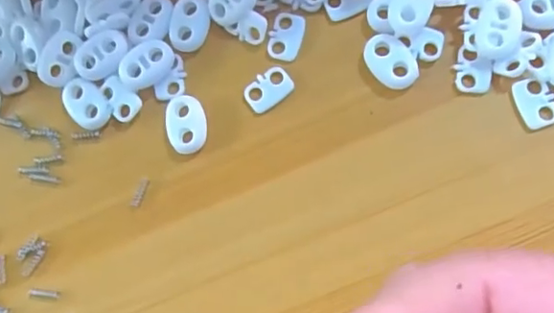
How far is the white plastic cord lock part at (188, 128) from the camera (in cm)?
21.9
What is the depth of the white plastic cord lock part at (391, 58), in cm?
21.2
